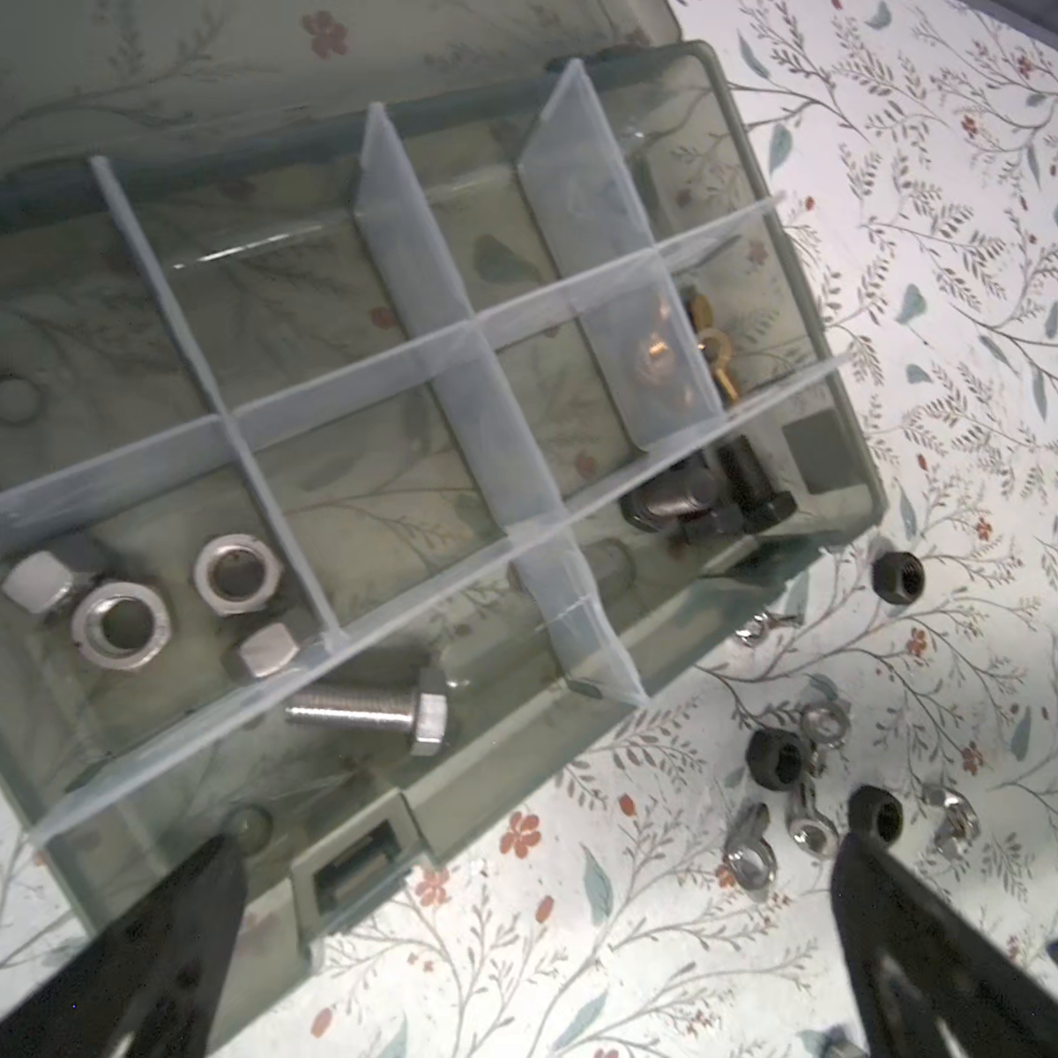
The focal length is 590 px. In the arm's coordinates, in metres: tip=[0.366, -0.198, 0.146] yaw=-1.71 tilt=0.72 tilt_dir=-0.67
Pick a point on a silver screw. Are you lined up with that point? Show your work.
Silver screw: at (372, 711)
Going straight down, the gripper lands at: (401, 739)
Offset right in the picture ≈ -0.009 m
Offset up in the picture ≈ 0.009 m
Picture right, in the arm's axes = (cos(yaw), sin(yaw)) = (cos(-1.71), sin(-1.71)) = (-0.139, -0.990)
Picture up, in the arm's axes = (-sin(yaw), cos(yaw)) = (0.990, -0.139)
Move = offset right × picture right + offset up × picture up = -0.009 × (-0.139, -0.990) + 0.009 × (0.990, -0.139) = (0.010, 0.008) m
Goal = tip + move = (0.366, -0.198) + (0.010, 0.008) = (0.376, -0.190) m
Distance to move = √(0.010² + 0.008²) = 0.013 m
Lined up (within 0.02 m)? 0.013 < 0.02, so yes
